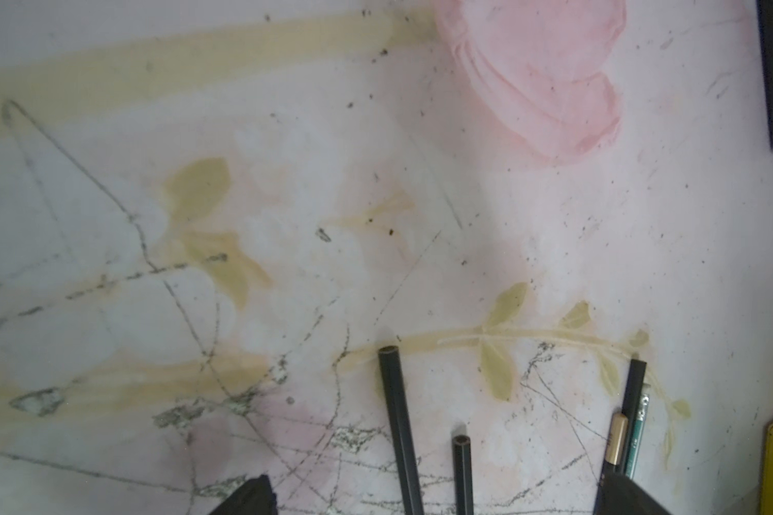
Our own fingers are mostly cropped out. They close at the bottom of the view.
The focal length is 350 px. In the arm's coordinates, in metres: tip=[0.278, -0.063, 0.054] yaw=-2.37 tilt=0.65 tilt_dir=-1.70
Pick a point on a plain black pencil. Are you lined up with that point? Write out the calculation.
Plain black pencil: at (390, 366)
Going straight down, the gripper lands at: (384, 440)
Offset right in the image ≈ 0.001 m
Offset up in the image ≈ 0.027 m
Image right, in the arm's axes = (cos(yaw), sin(yaw)) = (cos(-2.37), sin(-2.37)) = (-0.717, -0.697)
Image up, in the arm's axes = (-sin(yaw), cos(yaw)) = (0.697, -0.717)
Move = offset right * image right + offset up * image up = 0.001 * (-0.717, -0.697) + 0.027 * (0.697, -0.717) = (0.018, -0.020) m
New position = tip + move = (0.278, -0.063) + (0.018, -0.020) = (0.296, -0.083) m
Distance to move = sqrt(0.018^2 + (-0.020)^2) = 0.027 m
Lined up (within 0.02 m)? 0.027 >= 0.02, so no
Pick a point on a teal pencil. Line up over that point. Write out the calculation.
Teal pencil: at (645, 392)
Going straight down, the gripper lands at: (384, 440)
Offset right in the image ≈ 0.166 m
Offset up in the image ≈ -0.011 m (measured parallel to the ground, though from here the point appears above the landing spot)
Image right, in the arm's axes = (cos(yaw), sin(yaw)) = (cos(-2.37), sin(-2.37)) = (-0.717, -0.697)
Image up, in the arm's axes = (-sin(yaw), cos(yaw)) = (0.697, -0.717)
Move = offset right * image right + offset up * image up = 0.166 * (-0.717, -0.697) + (-0.011) * (0.697, -0.717) = (-0.127, -0.108) m
New position = tip + move = (0.278, -0.063) + (-0.127, -0.108) = (0.151, -0.171) m
Distance to move = sqrt((-0.127)^2 + (-0.108)^2) = 0.167 m
Lined up to begin with (within 0.02 m)? 0.167 >= 0.02, so no
